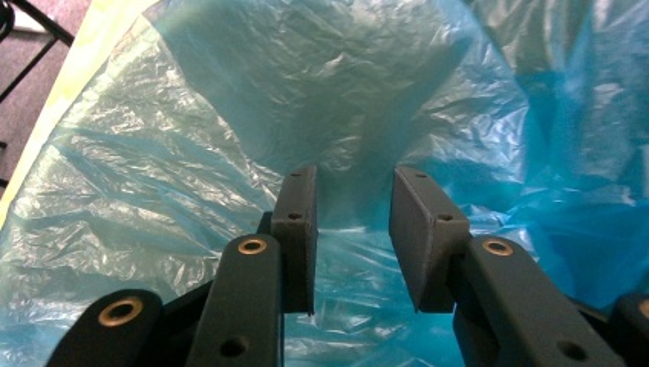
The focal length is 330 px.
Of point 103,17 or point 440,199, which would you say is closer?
point 440,199

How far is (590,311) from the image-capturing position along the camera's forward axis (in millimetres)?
62

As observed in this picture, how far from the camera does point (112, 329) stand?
5.2cm

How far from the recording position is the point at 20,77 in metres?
1.06

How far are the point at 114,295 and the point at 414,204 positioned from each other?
7.0 cm

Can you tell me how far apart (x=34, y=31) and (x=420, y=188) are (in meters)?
1.74

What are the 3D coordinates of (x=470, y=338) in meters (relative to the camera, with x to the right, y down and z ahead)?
(0.030, 0.031, 0.067)

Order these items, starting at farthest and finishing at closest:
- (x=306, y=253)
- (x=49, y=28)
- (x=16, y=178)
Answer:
(x=49, y=28) > (x=16, y=178) > (x=306, y=253)

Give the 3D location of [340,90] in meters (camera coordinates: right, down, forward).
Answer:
(0.007, -0.042, 0.149)

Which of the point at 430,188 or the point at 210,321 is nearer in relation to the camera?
the point at 210,321

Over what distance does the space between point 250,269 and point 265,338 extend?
0.02 meters

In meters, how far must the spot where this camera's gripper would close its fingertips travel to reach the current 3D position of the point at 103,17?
0.45

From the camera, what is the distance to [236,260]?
6.8 cm

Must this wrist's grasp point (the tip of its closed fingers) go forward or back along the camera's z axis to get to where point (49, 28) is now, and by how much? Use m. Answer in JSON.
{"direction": "forward", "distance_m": 0.705}

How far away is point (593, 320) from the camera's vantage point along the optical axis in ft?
0.20

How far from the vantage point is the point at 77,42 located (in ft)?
1.29

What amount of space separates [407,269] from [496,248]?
0.03 m

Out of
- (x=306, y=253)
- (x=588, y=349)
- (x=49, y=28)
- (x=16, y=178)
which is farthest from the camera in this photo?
(x=49, y=28)

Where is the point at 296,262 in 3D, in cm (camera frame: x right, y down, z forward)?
(-0.7, 1.9, 7.9)

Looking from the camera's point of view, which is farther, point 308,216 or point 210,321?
point 308,216

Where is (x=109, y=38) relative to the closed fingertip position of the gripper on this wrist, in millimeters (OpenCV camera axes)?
(-261, -177, 271)

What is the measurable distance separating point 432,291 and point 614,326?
0.03 meters

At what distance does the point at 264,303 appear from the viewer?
0.06 m

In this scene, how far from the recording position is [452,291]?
0.08 metres

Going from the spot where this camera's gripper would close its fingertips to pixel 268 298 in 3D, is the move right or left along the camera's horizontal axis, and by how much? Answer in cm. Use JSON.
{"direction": "left", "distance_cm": 1.9}

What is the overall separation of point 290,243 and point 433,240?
3.3 centimetres

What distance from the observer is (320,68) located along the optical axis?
15.0cm
